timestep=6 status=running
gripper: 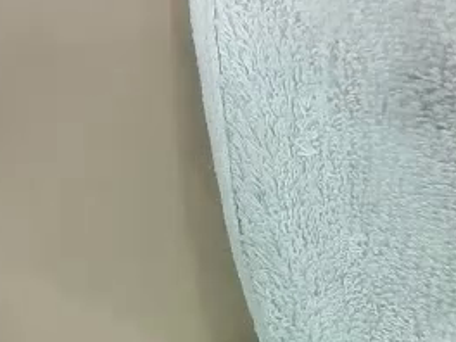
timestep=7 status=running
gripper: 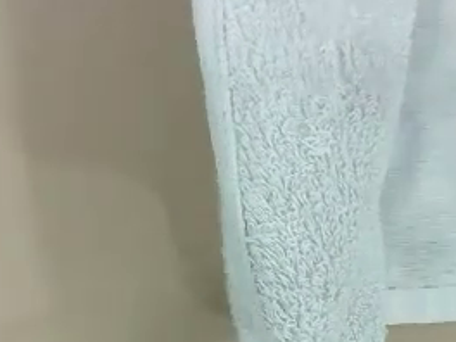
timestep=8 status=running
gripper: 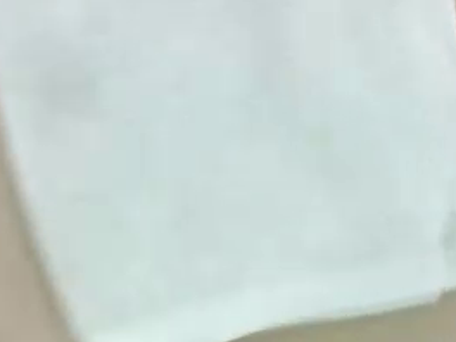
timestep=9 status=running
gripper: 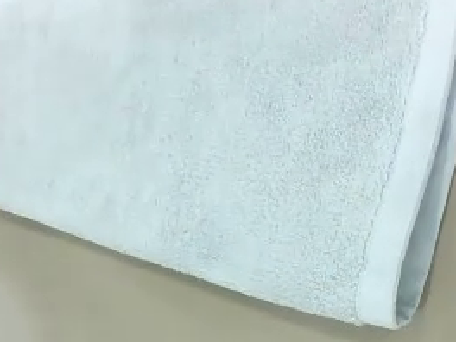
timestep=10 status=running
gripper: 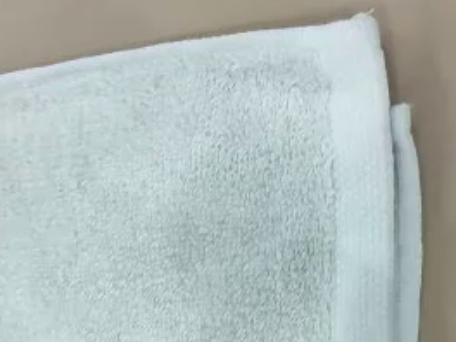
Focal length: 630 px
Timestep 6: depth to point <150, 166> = 5.9in
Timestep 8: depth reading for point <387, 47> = 9.6in
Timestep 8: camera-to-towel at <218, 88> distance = 9.8in
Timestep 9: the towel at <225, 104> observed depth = 13.2in
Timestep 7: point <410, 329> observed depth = 10.0in
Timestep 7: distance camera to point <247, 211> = 5.3in
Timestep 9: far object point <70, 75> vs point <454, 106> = Point <70, 75>
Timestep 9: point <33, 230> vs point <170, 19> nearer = Point <170, 19>
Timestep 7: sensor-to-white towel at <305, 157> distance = 5.3in
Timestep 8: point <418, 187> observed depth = 10.2in
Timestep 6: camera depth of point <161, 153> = 5.8in
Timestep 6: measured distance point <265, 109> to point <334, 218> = 1.1in
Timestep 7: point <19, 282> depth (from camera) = 9.4in
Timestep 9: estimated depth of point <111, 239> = 14.8in
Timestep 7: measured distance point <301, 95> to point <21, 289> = 6.2in
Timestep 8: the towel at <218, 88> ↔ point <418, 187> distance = 3.7in
